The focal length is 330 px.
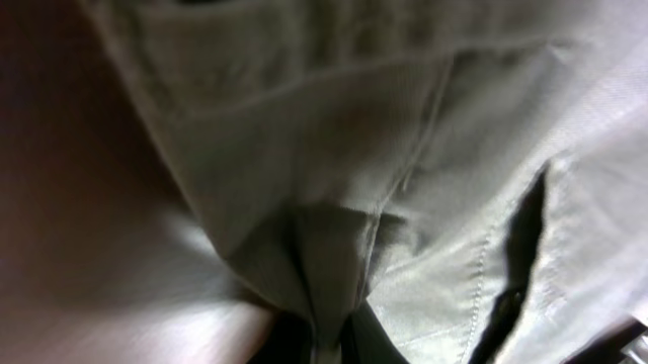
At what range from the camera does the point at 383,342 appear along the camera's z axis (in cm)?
6.3

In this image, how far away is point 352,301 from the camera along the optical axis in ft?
0.27

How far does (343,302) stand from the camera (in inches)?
3.43

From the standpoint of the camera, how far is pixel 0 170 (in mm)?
47

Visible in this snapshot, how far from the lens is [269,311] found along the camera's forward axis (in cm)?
8.6

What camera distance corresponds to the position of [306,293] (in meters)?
0.09

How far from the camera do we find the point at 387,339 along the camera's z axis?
64mm

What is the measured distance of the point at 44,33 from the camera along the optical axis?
0.04m
